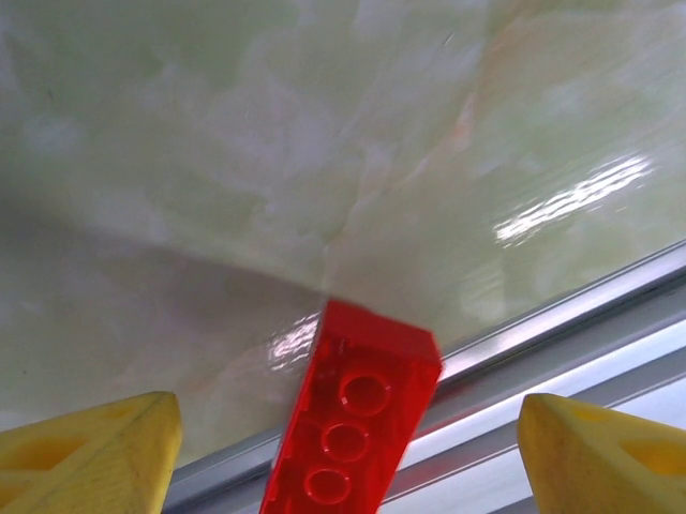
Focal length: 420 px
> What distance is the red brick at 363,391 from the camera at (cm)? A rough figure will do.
11
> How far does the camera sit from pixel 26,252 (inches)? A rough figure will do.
5
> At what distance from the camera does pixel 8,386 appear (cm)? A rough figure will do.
14
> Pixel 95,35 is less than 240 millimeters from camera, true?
Yep.
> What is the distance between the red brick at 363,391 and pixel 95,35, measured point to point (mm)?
117
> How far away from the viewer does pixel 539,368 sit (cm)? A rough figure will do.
13
